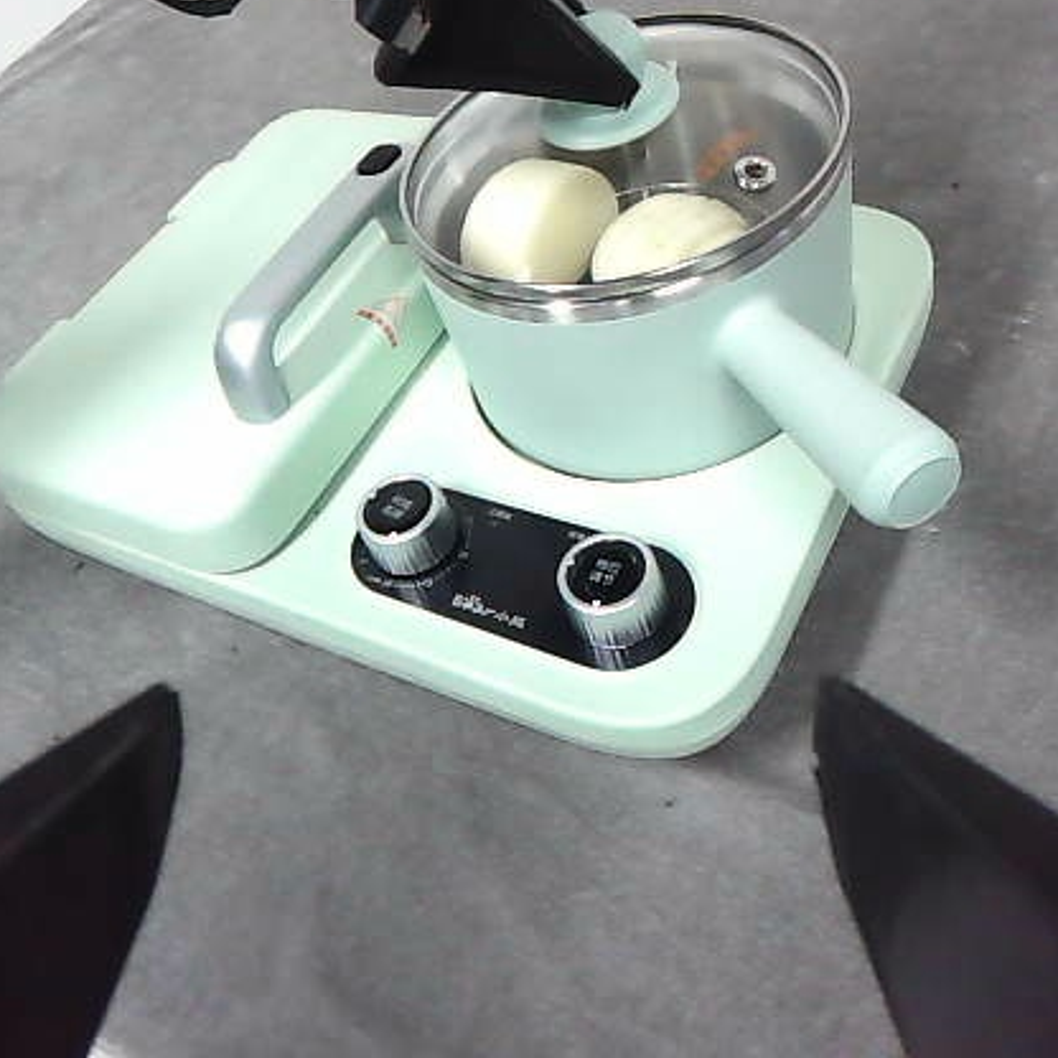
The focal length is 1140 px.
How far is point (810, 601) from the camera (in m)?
0.425
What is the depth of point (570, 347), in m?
0.369
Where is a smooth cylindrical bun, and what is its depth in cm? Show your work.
Position in the image: (537, 217)
Endpoints: (468, 209), (601, 232)
Apparent size = √((601 - 468)² + (232 - 209)²) = 135 px
Actual size ≈ 5.1 cm
Depth = focal length × actual size / apparent size = 1140 × 5.1 / 135 = 43.1 cm
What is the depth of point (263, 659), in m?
0.481
